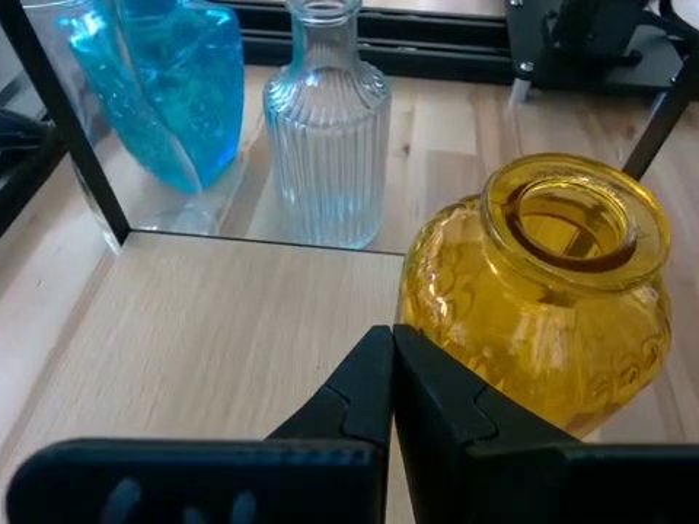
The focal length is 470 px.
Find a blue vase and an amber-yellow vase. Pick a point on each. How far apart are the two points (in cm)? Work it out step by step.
Blue vase: at (156, 48), depth ~ 22.4 cm
Amber-yellow vase: at (535, 293), depth ~ 11.1 cm
Gap across the image ~ 17.6 cm
Depth gap = 22.4 - 11.1 = 11.3 cm
Straight-line distance = sqrt(gap across the image**2 + depth gap**2) = sqrt(17.6**2 + 11.3**2) = 20.9 cm
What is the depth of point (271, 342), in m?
0.182
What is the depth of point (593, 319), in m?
0.110
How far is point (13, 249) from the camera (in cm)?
26.7
